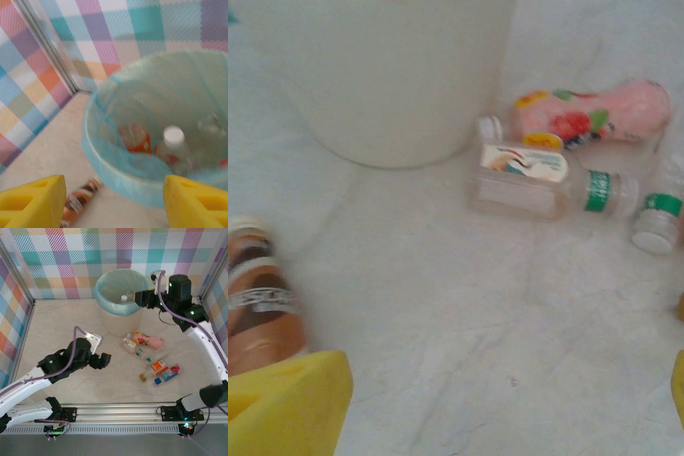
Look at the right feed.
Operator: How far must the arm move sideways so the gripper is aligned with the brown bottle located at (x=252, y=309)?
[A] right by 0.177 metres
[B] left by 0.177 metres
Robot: [B] left by 0.177 metres
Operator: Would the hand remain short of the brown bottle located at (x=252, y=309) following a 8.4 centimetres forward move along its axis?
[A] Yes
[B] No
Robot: [A] Yes
